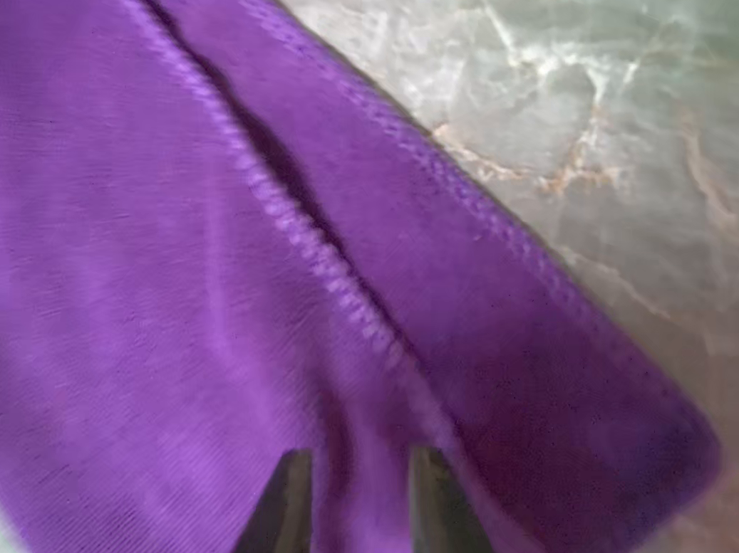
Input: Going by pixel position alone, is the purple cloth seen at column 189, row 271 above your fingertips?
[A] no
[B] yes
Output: [B] yes
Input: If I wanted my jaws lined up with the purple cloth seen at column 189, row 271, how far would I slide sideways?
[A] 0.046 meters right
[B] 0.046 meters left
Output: [B] 0.046 meters left
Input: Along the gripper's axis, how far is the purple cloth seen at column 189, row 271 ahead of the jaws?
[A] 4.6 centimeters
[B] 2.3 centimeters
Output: [A] 4.6 centimeters
